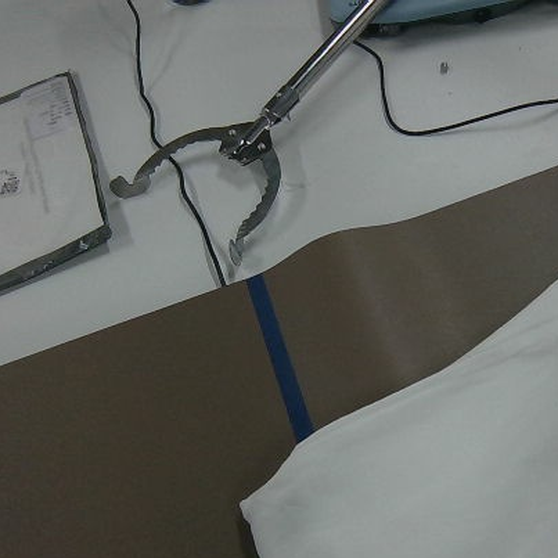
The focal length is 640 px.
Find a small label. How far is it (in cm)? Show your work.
Pixel: (50, 111)
Endpoints: (25, 115), (73, 100)
Span in the image = √((73 − 25)² + (115 − 100)²) = 50 px
Real span ≈ 5.0 cm
Distance from the camera = focal length × real span / span in the image = 640 × 5.0 / 50 = 64.0 cm
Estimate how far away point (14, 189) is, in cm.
59.7
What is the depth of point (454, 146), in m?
0.560
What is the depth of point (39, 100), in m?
0.664
